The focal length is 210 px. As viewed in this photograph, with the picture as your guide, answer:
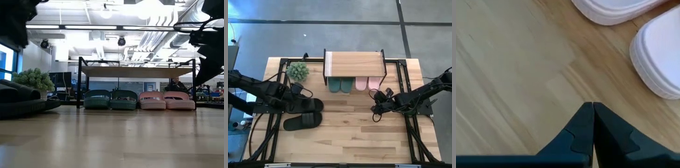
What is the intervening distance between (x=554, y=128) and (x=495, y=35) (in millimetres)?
101

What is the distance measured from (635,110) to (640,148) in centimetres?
13.6

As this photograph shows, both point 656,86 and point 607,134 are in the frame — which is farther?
point 656,86

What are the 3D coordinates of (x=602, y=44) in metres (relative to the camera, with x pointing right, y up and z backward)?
(0.035, 0.040, -0.208)

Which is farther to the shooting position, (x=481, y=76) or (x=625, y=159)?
(x=481, y=76)

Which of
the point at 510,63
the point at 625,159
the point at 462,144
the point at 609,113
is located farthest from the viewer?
the point at 510,63

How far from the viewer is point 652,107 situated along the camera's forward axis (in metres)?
0.20

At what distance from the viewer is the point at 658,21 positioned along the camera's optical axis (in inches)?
7.40

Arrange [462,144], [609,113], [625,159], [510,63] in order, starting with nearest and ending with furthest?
[625,159], [609,113], [462,144], [510,63]

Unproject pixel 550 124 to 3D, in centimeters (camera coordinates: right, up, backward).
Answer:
(-1.5, -3.4, -18.0)

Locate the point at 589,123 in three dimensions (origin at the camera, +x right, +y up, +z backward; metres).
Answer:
(0.008, -0.015, -0.081)

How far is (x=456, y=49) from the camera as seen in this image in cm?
19.0

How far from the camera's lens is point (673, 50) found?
0.18 m

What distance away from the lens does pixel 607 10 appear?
0.618ft

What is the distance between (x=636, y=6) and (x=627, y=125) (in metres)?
0.15

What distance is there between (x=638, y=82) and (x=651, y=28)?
0.165 ft

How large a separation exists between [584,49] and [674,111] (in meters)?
0.10

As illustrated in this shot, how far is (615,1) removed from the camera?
191 millimetres

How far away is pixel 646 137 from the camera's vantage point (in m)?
0.07

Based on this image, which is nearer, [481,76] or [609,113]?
[609,113]

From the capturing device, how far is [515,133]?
0.17 metres

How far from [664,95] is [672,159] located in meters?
0.16

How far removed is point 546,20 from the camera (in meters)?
0.21
